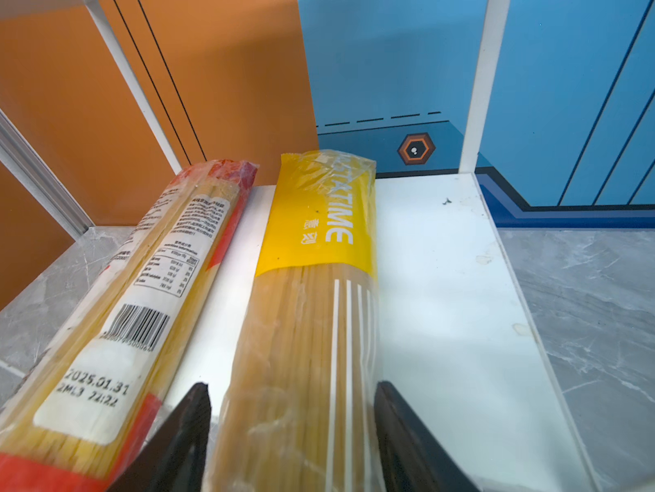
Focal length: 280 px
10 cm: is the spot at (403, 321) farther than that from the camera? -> yes
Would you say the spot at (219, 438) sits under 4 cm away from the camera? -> no
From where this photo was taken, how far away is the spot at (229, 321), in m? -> 0.169 m
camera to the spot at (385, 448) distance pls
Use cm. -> 9.0 cm
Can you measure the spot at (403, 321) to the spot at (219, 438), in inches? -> 4.1 in
